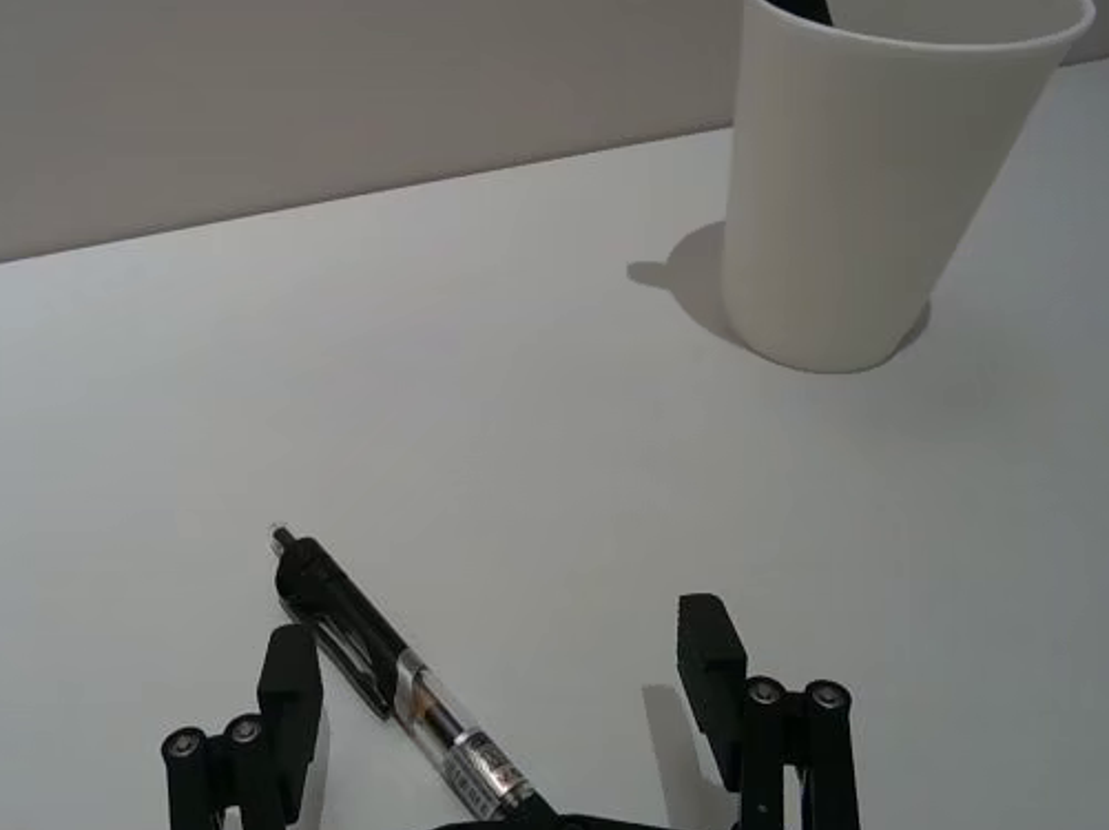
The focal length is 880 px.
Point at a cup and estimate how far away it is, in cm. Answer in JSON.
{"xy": [890, 167], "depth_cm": 22.8}
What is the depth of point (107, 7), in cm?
28.2
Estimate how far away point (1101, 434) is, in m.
0.273
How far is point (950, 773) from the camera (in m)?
0.194
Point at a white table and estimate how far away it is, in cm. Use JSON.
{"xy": [60, 472], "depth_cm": 25.9}
